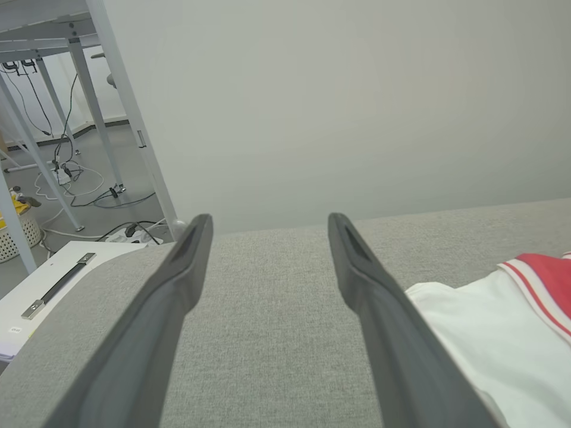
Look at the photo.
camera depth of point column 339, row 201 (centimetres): 61.4
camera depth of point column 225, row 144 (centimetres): 54.7
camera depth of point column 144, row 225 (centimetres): 107.2
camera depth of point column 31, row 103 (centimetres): 202.3
